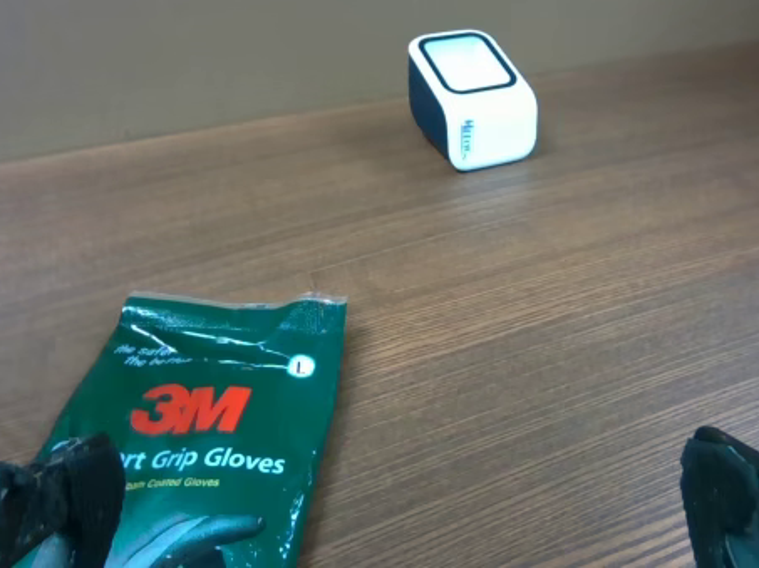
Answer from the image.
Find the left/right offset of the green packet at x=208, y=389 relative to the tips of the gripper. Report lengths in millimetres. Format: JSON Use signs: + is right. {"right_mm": -101}
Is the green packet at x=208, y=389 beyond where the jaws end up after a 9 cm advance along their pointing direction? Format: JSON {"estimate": true}
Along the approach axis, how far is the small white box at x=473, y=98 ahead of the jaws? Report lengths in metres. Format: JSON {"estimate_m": 0.408}
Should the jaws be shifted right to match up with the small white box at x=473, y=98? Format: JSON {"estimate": true}
